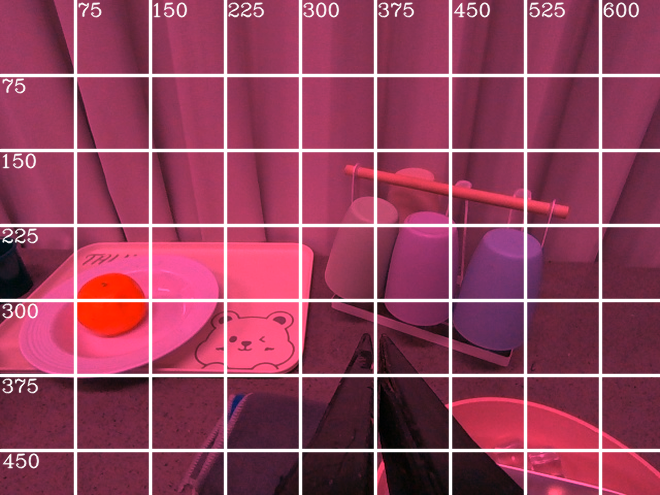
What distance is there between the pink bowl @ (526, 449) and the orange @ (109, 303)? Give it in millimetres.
441 mm
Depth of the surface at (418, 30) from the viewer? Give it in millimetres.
505 mm
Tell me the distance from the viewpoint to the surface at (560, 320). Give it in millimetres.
527 mm
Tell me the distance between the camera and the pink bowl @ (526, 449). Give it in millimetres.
300 mm
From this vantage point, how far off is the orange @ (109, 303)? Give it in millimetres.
469 mm
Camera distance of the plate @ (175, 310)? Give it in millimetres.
540 mm
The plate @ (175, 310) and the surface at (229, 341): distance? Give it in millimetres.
98 mm
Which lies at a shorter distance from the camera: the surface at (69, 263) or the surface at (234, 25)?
The surface at (234, 25)
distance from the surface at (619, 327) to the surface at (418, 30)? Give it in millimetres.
451 mm
